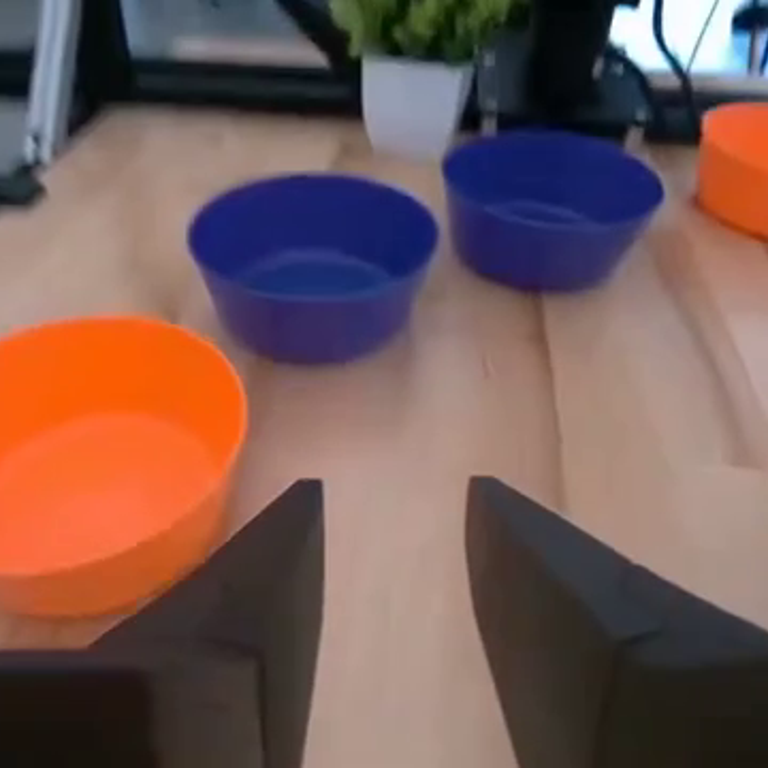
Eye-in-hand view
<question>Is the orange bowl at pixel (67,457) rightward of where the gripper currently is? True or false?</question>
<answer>false</answer>
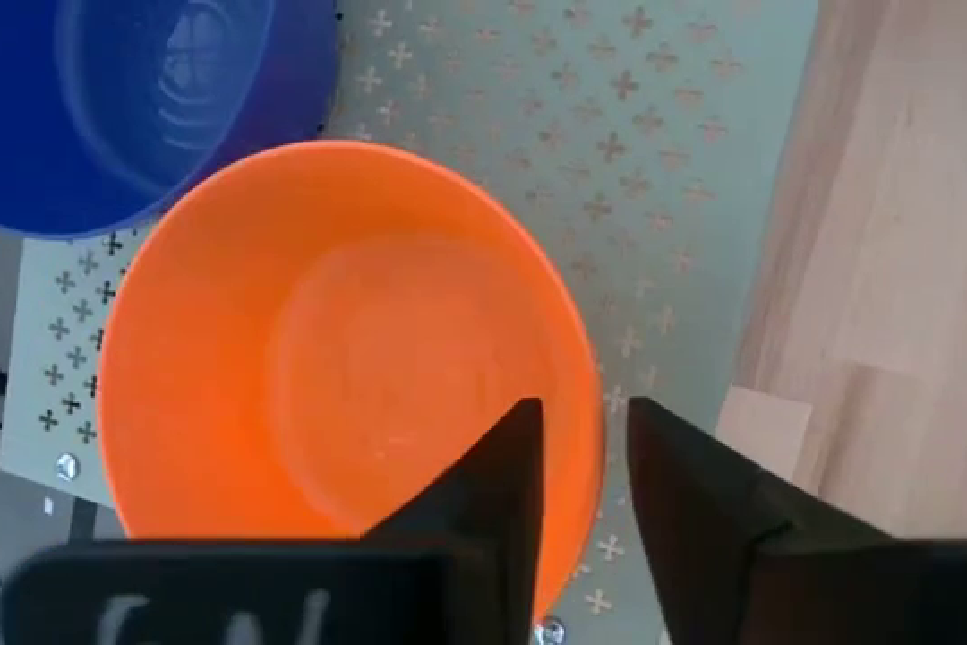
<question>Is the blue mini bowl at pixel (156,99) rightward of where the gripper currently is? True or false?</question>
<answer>false</answer>
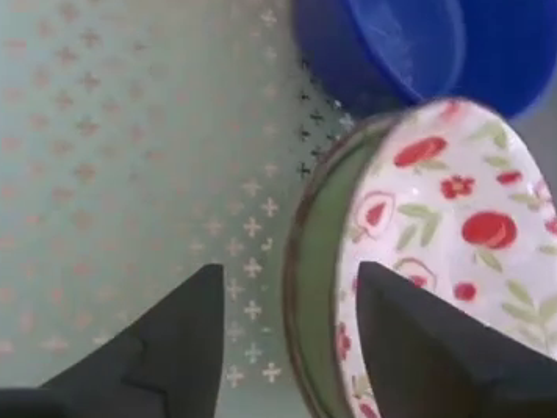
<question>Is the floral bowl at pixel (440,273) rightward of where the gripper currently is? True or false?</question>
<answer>true</answer>
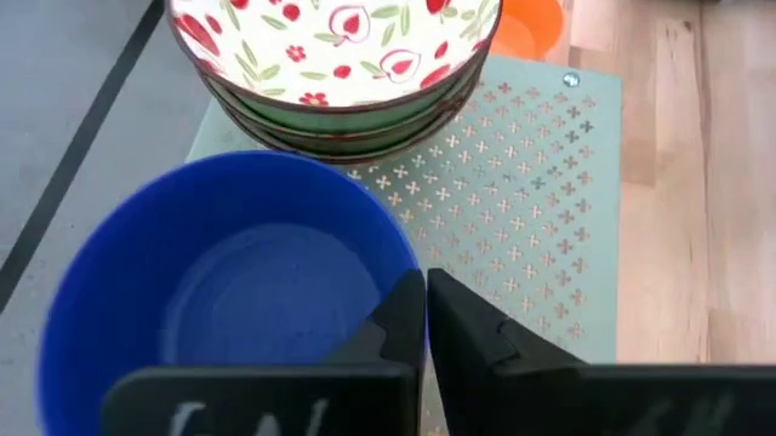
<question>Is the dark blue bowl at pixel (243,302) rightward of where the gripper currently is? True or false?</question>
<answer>false</answer>
